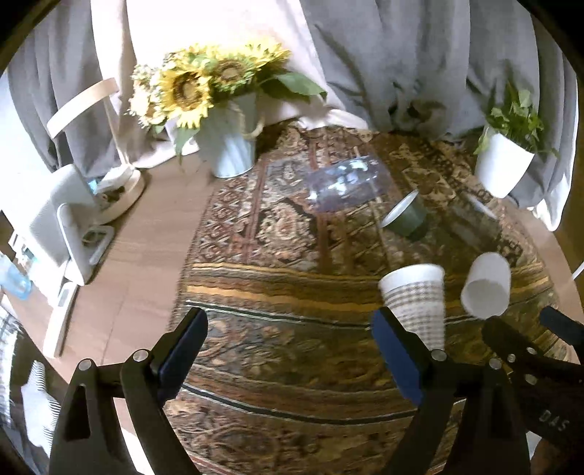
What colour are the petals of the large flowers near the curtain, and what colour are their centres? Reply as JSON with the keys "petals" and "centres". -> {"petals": "yellow", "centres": "brown"}
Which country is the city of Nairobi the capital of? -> Nairobi is the capital of Kenya.
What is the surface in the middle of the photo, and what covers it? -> It is a wooden table covered with a dark brown patterned cloth.
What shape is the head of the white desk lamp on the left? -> A long, slim bar
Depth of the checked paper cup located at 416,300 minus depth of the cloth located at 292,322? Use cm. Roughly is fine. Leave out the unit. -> -6
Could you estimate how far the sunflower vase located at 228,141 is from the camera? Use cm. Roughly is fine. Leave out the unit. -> 35
